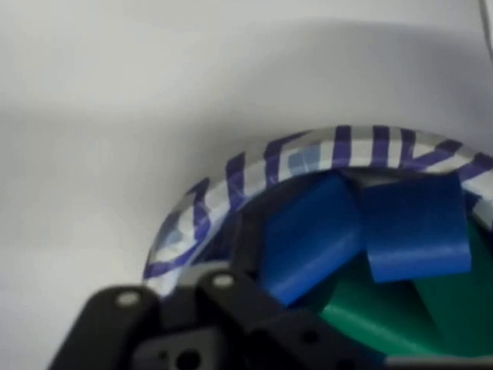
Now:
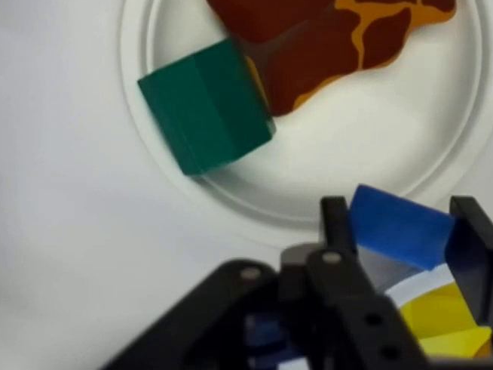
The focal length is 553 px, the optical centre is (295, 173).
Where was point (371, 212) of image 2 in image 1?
moved
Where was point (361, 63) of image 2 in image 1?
out of view
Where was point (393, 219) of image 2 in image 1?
moved
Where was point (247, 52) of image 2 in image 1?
out of view
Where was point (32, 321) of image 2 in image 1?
[76, 126]
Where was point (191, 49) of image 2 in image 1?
out of view
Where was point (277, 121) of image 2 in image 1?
out of view
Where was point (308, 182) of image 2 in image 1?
out of view
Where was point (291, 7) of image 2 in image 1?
out of view
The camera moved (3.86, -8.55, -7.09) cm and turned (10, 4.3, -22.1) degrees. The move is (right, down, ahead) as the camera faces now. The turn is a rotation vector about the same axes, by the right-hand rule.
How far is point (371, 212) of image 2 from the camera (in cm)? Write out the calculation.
Match in image 1: it moved, so can't triangulate
Estimated depth ≈ 16.5 cm
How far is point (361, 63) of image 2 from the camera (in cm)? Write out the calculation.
Match in image 1: out of view, so can't triangulate
Estimated depth ≈ 20.8 cm
